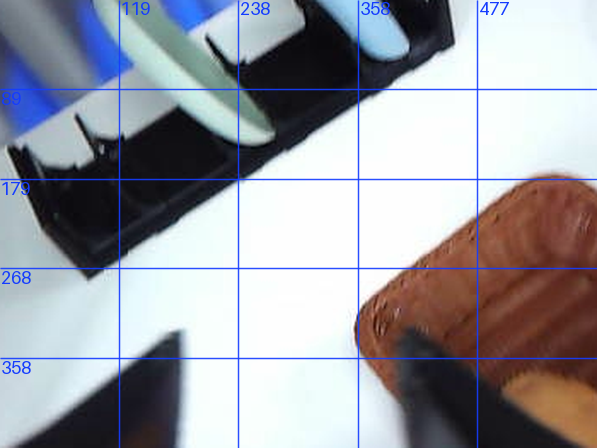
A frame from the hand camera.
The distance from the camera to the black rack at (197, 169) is 70.7 cm.
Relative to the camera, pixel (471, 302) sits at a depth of 56.0 cm.
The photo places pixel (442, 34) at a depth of 71.6 cm.
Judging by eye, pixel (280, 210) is 68.0 cm from the camera.
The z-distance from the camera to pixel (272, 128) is 68.5 cm.
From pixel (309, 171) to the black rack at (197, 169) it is 10.4 cm.
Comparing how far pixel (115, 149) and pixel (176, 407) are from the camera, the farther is pixel (115, 149).
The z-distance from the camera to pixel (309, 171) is 69.6 cm.
